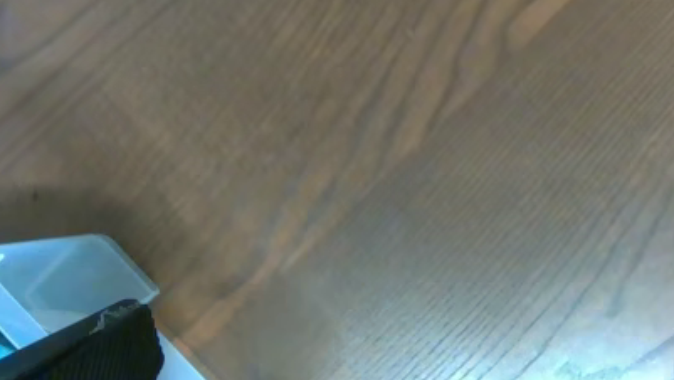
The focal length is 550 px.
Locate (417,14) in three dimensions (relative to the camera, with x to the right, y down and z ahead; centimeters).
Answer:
(5.6, -12.1, 36.6)

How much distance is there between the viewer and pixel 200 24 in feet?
1.312

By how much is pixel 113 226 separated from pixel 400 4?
0.265 metres

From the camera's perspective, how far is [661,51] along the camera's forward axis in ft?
1.099

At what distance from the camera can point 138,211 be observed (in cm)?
42.4

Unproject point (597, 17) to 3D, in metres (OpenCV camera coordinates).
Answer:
(0.176, -0.116, 0.341)

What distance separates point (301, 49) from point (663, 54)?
24.8 cm

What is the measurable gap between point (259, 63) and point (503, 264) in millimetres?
223

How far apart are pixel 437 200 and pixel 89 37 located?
0.921 feet

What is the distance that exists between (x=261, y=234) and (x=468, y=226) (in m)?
0.148

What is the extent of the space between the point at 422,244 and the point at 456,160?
63 millimetres

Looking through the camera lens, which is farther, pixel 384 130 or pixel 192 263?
pixel 192 263

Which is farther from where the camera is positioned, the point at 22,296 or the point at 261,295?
the point at 261,295

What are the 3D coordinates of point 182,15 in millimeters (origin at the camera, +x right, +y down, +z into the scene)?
(-110, -126, 402)

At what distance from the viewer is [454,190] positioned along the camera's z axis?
1.224ft

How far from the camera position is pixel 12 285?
31.4 cm

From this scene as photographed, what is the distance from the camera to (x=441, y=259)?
380 millimetres

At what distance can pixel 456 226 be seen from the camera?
1.231ft

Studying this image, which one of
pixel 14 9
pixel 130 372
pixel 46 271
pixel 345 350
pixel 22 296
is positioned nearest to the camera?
pixel 130 372

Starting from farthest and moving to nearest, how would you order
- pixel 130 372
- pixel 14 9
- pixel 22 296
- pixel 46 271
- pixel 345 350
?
pixel 14 9 > pixel 345 350 > pixel 46 271 > pixel 22 296 > pixel 130 372

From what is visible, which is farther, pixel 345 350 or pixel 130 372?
pixel 345 350

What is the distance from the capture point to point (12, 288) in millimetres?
311

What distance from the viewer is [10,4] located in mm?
430
